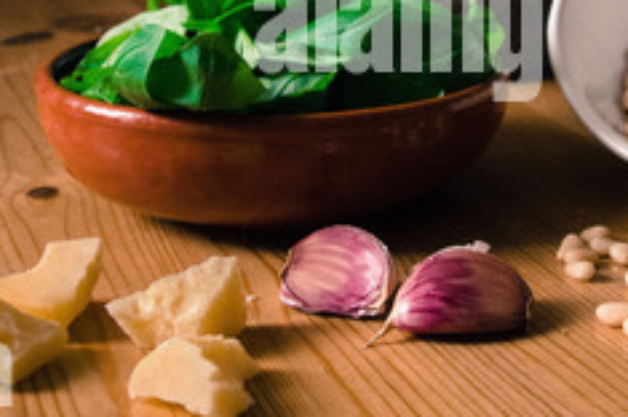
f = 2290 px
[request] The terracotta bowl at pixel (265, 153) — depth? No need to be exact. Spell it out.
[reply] sixty-two centimetres
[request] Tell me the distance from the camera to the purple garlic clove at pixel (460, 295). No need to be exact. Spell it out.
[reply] fifty-nine centimetres
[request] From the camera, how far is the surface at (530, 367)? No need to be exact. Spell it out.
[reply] fifty-seven centimetres
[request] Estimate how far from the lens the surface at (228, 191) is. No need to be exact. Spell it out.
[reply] sixty-three centimetres
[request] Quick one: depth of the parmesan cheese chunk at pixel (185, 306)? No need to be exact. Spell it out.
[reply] fifty-eight centimetres
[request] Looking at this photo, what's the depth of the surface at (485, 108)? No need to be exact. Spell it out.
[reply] sixty-six centimetres
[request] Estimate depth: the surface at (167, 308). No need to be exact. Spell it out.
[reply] fifty-eight centimetres
